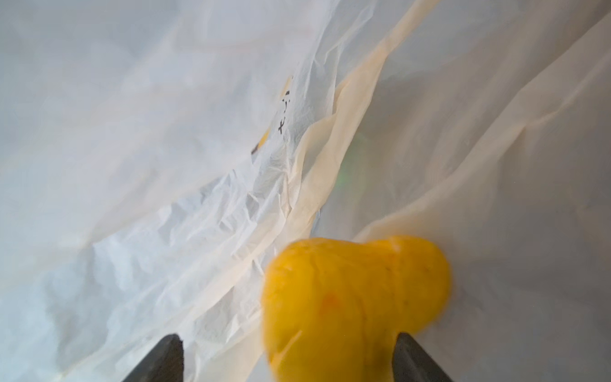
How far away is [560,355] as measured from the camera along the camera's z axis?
120 millimetres

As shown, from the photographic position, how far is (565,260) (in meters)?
0.13

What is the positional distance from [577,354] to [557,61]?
0.12 m

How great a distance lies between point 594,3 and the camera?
14.2cm

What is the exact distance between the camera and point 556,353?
0.398 ft

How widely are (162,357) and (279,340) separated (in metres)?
0.03

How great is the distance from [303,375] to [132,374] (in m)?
0.04

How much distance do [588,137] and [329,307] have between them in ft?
0.41

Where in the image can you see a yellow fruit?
(353, 322)

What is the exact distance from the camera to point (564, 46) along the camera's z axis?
0.15 meters

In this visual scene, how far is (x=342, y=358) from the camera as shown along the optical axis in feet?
0.29

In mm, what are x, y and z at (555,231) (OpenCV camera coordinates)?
(101, 15, 131)

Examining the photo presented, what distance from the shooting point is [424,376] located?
77 mm

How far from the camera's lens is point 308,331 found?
0.280 ft

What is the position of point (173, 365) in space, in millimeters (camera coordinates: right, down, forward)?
(-37, 46, 84)
